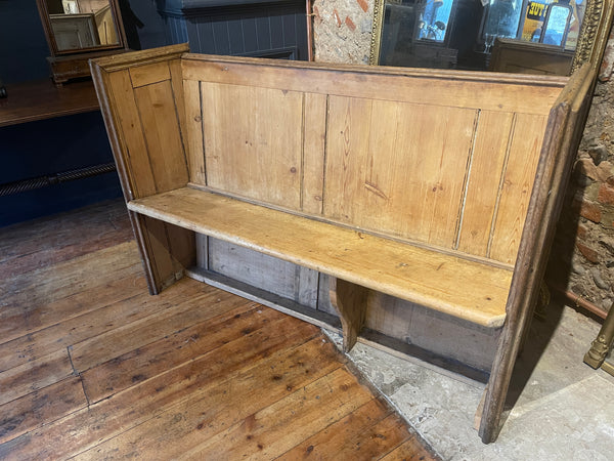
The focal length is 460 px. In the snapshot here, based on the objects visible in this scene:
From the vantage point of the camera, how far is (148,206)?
1.85 metres

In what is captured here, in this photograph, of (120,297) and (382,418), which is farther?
(120,297)

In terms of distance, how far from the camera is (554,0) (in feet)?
5.02

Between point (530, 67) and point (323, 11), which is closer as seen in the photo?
point (530, 67)

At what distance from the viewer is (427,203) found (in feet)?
4.95

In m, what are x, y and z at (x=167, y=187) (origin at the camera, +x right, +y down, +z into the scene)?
(-0.61, -0.19, 2.01)

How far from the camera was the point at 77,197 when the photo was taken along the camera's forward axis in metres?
2.96

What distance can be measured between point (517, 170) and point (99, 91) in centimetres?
147

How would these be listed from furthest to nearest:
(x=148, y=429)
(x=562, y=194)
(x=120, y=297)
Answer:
(x=120, y=297), (x=148, y=429), (x=562, y=194)

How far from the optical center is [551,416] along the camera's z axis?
1516 mm

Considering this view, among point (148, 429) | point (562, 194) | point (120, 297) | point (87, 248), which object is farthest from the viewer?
point (87, 248)

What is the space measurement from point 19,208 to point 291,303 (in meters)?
1.90

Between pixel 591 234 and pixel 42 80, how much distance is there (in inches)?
113

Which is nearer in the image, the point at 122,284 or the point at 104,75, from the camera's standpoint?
the point at 104,75

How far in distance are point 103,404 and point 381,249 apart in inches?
43.5

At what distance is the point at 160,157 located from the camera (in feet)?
6.35

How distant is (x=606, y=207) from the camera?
175 cm

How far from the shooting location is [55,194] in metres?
2.88

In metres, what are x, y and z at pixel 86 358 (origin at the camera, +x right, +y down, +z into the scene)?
(-0.87, 0.50, 1.80)

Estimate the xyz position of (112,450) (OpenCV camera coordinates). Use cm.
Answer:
(-62, 69, 145)

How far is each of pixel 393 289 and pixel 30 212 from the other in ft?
8.21

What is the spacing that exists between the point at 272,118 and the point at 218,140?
30cm

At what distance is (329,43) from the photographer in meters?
2.35
